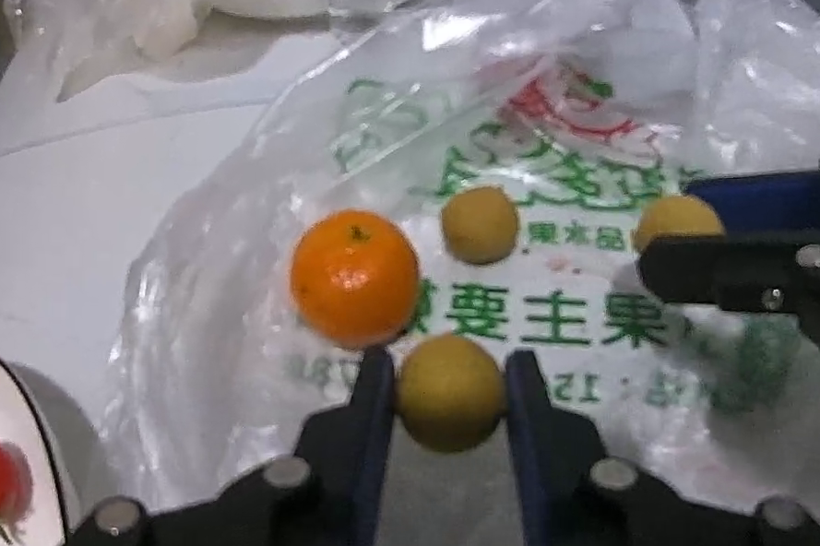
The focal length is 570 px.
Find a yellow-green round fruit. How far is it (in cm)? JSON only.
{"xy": [451, 390], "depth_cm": 11.0}
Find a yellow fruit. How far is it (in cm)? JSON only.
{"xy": [671, 216], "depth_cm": 14.1}
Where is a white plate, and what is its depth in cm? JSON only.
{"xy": [0, 411], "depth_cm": 12.6}
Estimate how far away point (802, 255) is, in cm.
10.1
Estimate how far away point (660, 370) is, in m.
0.162
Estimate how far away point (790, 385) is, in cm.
15.0
